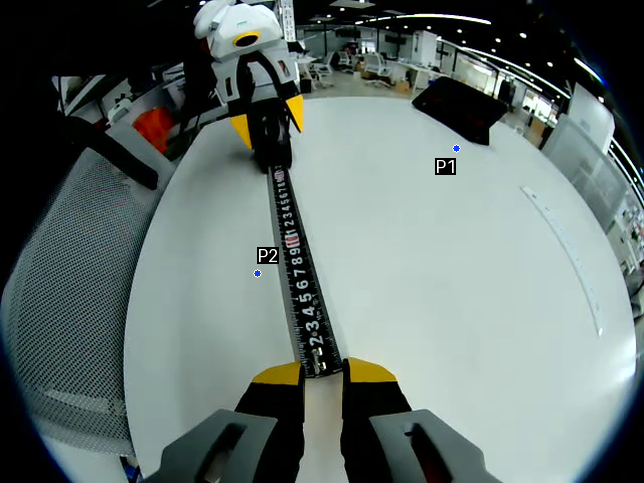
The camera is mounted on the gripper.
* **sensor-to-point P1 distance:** 0.289 meters
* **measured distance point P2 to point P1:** 0.372 meters
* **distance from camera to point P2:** 0.167 meters
